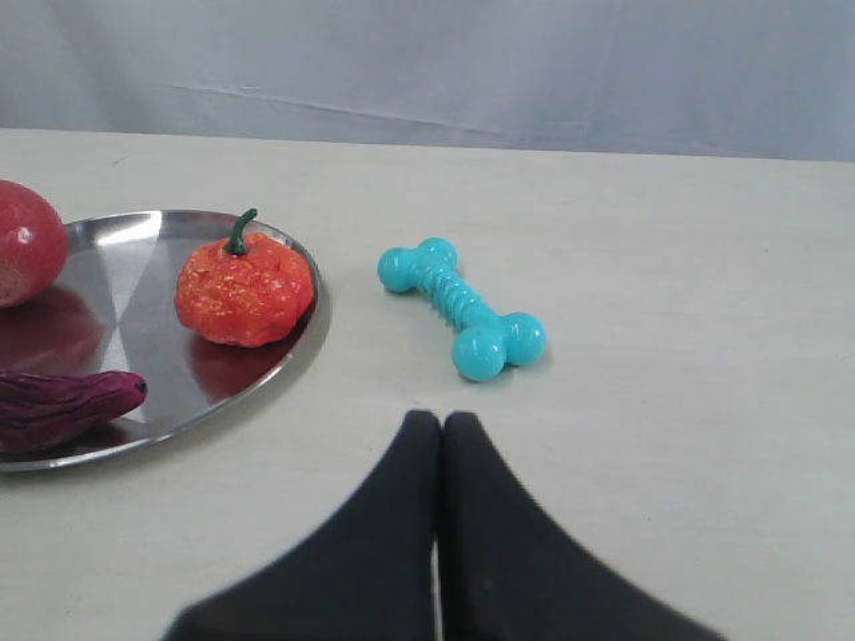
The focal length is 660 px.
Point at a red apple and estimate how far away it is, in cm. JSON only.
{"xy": [34, 237], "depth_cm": 41.9}
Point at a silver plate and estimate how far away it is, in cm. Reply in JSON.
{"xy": [104, 317], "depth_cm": 43.4}
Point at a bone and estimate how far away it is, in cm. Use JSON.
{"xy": [490, 341], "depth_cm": 37.6}
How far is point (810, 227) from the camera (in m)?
0.54
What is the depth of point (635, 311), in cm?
44.5
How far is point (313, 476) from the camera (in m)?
0.33
